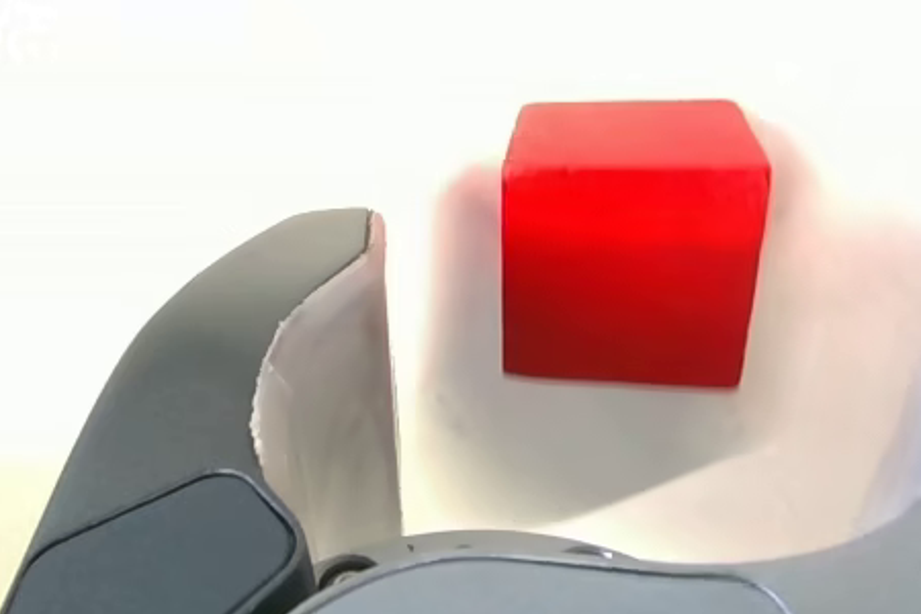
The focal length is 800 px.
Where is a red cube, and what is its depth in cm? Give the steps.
Location: (635, 203)
Opposite edges: (502, 243), (762, 243)
Span in the image = 762 - 502 = 260 px
Real span ≈ 3.6 cm
Depth = focal length × real span / span in the image = 800 × 3.6 / 260 = 11.1 cm
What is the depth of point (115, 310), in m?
0.207
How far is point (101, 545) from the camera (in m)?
0.069
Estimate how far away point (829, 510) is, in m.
0.182
